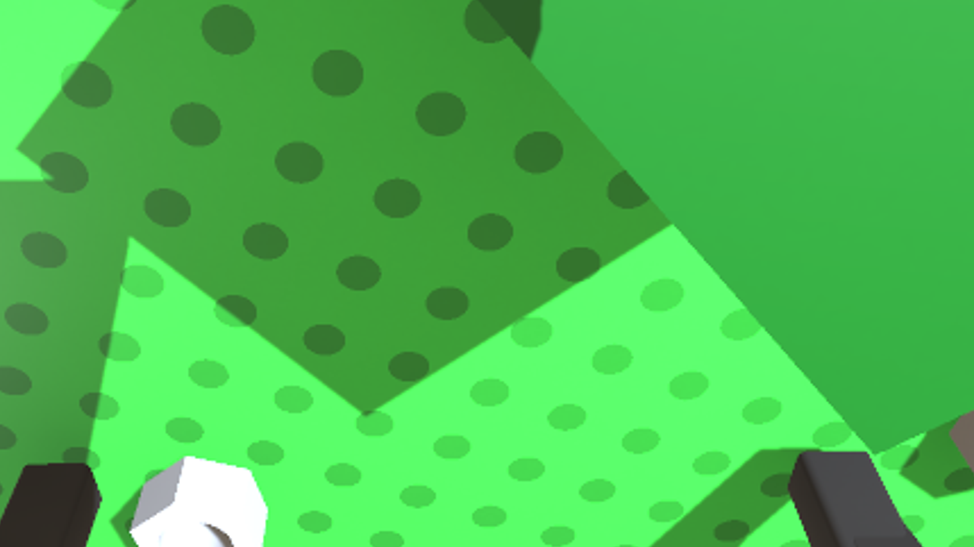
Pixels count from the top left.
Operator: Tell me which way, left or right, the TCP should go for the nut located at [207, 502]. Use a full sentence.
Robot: Measured against the claw, the nut located at [207, 502] lies left.
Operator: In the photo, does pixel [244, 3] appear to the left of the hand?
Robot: Yes
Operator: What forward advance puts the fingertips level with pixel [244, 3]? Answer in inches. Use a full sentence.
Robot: The axial distance from the jaws to pixel [244, 3] is 0.2in.
